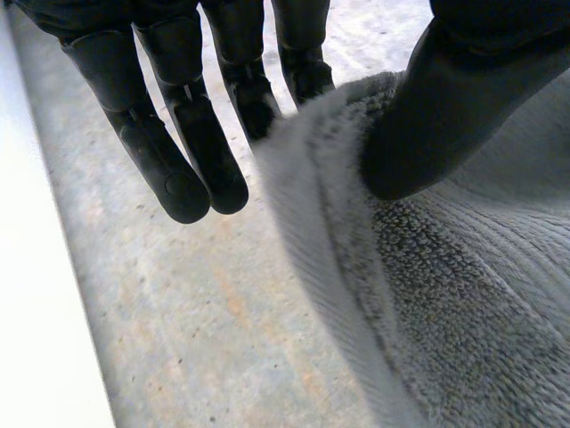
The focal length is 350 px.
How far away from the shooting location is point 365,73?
72.3cm

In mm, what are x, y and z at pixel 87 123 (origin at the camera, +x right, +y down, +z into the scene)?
(-449, -212, 787)

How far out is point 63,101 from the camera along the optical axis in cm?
83.9

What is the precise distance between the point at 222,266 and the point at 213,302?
0.060 m

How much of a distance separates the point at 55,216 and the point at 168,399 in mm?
427

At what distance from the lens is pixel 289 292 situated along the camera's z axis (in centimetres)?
53.4

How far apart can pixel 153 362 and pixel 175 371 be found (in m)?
0.037

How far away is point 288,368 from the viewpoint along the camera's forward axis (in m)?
0.485

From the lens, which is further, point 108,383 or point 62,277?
point 62,277

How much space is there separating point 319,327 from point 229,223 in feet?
0.757

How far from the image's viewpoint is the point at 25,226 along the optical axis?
61.3 cm

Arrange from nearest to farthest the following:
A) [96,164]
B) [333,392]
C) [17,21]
[333,392] → [96,164] → [17,21]

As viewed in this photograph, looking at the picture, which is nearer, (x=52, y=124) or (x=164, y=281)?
(x=164, y=281)

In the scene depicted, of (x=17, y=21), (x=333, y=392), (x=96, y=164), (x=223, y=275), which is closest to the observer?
(x=333, y=392)

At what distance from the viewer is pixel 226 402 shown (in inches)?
18.71

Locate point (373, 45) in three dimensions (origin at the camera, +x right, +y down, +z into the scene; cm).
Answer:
(19.1, -37.3, 75.8)

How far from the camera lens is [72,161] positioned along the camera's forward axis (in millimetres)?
736

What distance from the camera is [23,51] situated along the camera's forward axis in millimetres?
963

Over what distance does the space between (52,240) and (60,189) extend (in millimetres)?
126

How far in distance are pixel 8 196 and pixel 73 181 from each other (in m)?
0.112

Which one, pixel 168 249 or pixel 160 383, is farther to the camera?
pixel 168 249

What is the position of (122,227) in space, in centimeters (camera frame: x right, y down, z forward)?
(-29.8, 2.0, 63.6)

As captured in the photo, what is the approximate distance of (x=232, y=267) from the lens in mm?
566
